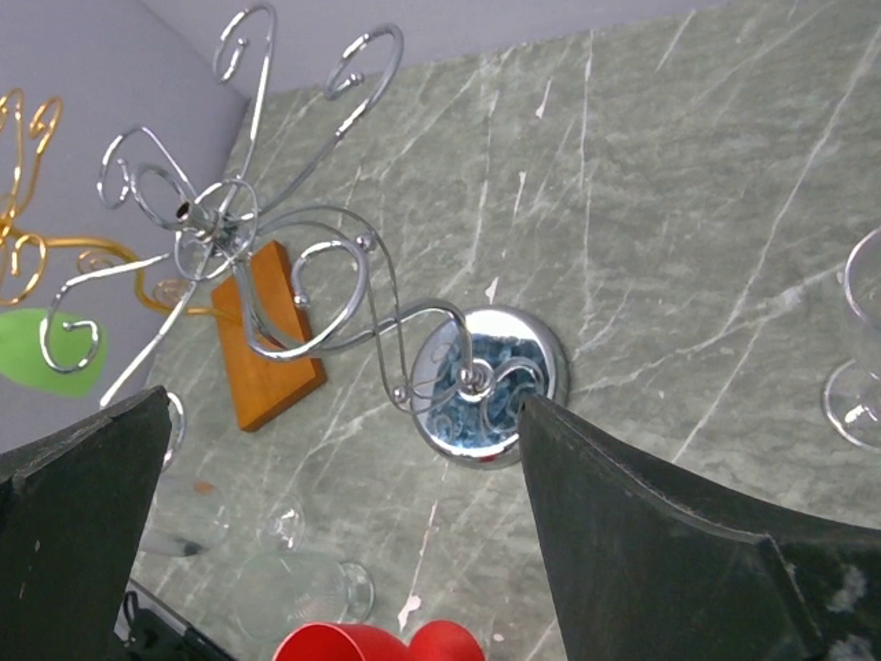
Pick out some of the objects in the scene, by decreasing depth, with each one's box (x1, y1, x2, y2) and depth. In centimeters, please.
clear wine glass: [256, 492, 306, 552]; 62.2 cm
clear wine glass: [230, 552, 374, 642]; 60.4 cm
silver wire rack: [40, 3, 567, 467]; 52.4 cm

